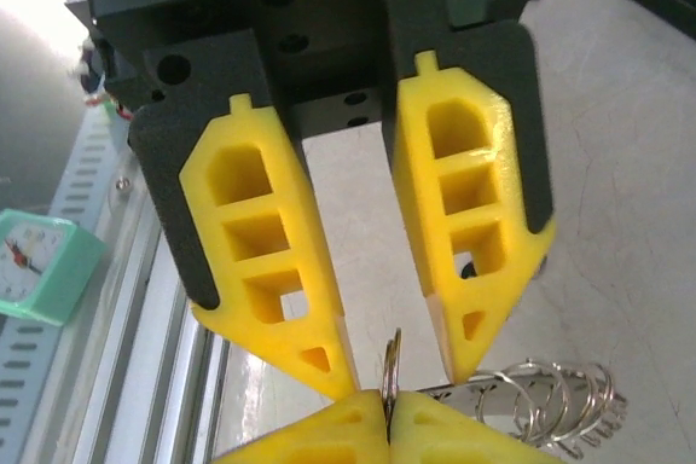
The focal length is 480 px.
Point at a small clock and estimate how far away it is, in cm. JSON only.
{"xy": [50, 257], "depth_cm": 28.9}
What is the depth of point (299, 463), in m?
0.072
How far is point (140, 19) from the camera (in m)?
0.084
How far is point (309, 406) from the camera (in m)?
0.270
